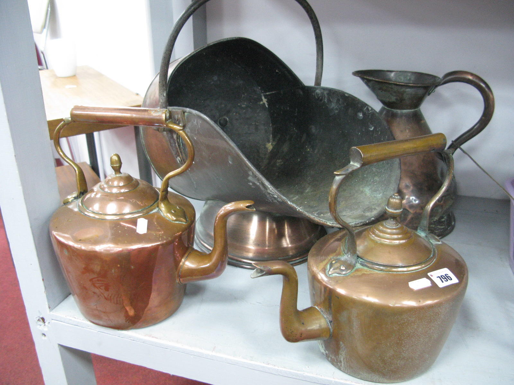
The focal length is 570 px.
The brass kettle handle @ 127,120 is approximately 7.1 inches in width.
The z-distance from the camera to the brass kettle handle @ 127,120 is 28.7 inches.
From where the picture was taken, the kettle lid @ 119,195 is about 29.0 inches away.
Width-wise, the kettle lid @ 119,195 comes in at 4.1 inches.
